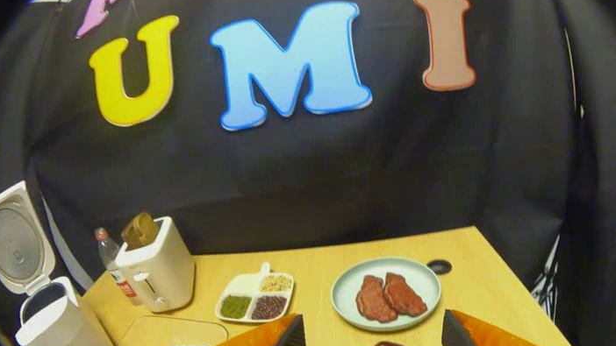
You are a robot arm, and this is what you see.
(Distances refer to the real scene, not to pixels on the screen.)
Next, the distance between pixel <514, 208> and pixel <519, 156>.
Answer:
16.3 centimeters
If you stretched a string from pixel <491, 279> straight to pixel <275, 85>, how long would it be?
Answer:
63.4 centimeters
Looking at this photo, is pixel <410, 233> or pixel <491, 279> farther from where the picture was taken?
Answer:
pixel <410, 233>
